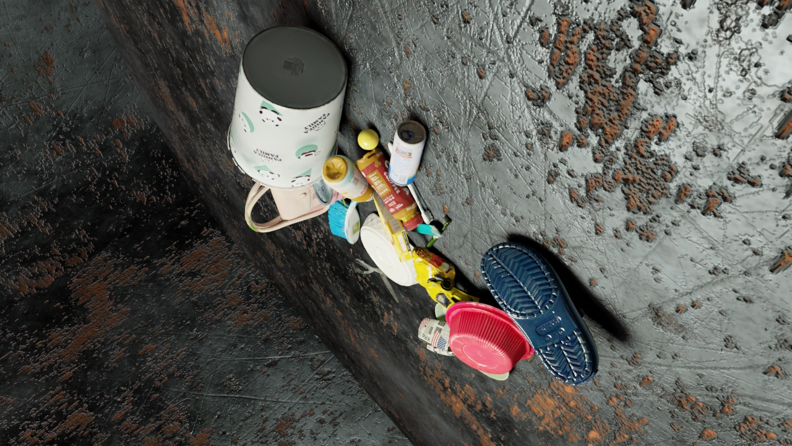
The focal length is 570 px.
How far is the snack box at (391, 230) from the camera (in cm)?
121.5
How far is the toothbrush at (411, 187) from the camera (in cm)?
110.1
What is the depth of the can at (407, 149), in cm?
99.6
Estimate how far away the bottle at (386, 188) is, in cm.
113.2
